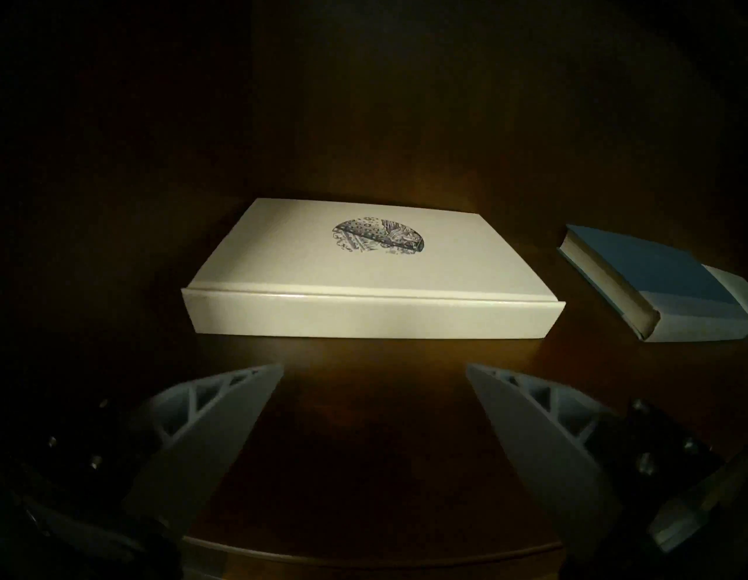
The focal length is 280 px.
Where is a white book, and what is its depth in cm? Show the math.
Position in the image: (302, 268)
Opposite edges: (203, 264), (537, 276)
Span in the image = √((537 - 203)² + (276 - 264)²) = 334 px
Real span ≈ 23.4 cm
Depth = focal length × real span / span in the image = 280 × 23.4 / 334 = 19.6 cm
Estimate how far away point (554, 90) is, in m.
0.23
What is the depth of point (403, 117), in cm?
24.9
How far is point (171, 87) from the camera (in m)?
0.13
